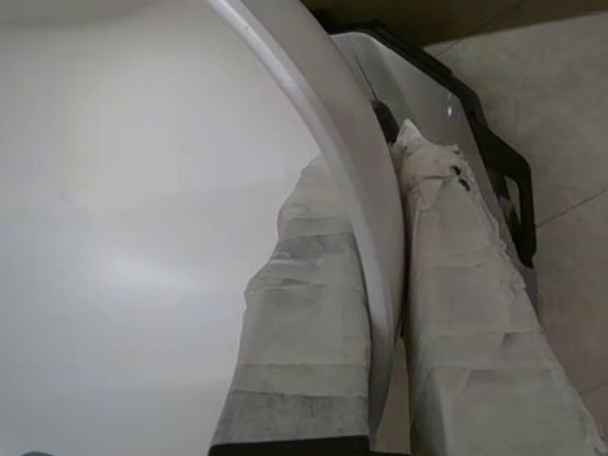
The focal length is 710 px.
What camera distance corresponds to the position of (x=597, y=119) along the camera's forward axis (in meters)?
1.066

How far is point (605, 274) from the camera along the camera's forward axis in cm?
117.7

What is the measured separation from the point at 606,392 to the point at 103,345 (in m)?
1.303

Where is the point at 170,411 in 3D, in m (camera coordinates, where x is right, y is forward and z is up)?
(-0.028, 0.155, -0.039)

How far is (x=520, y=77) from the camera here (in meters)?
1.067

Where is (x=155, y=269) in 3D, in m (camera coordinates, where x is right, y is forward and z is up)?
(-0.033, 0.161, -0.009)

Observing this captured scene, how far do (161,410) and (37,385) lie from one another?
0.026m

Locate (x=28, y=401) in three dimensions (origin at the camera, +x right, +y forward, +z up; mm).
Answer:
(-58, 151, -36)

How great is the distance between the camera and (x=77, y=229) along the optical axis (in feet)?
0.524

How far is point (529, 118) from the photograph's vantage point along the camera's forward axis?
1.091 metres

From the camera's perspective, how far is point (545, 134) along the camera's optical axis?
109.6 centimetres

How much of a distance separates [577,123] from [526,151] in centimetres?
8.8

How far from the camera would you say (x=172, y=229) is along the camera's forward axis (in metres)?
0.162

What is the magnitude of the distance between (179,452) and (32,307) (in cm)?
4.4

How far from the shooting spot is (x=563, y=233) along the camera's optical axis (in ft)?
3.814

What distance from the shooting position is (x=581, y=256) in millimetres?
1173
